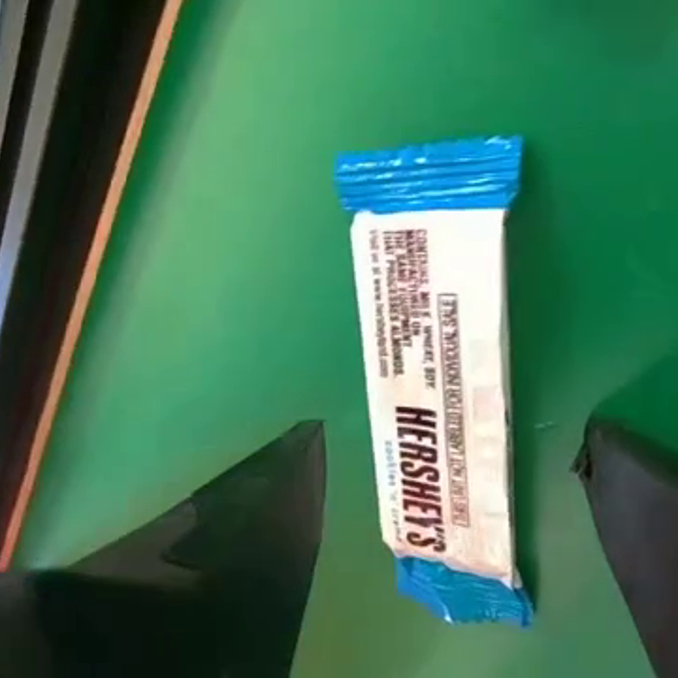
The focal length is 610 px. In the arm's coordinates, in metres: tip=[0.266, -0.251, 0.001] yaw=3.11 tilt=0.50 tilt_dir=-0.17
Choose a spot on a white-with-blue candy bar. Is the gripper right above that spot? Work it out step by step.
White-with-blue candy bar: pixel (435, 370)
Spot straight below the gripper: (467, 442)
Error right in the picture ≈ -0.006 m
Error up in the picture ≈ 0.014 m
Picture right, in the arm's axes = (cos(yaw), sin(yaw)) = (cos(3.11), sin(3.11)) = (-1.000, 0.032)
Picture up, in the arm's axes = (-sin(yaw), cos(yaw)) = (-0.032, -1.000)
Move = error right · picture right + error up · picture up = -0.006 · (-1.000, 0.032) + 0.014 · (-0.032, -1.000) = (0.006, -0.014) m
New position = tip + move = (0.266, -0.251) + (0.006, -0.014) = (0.272, -0.265) m
Distance to move = √(0.006² + (-0.014)²) = 0.015 m
Lined up (within 0.02 m)? 0.015 < 0.02, so yes
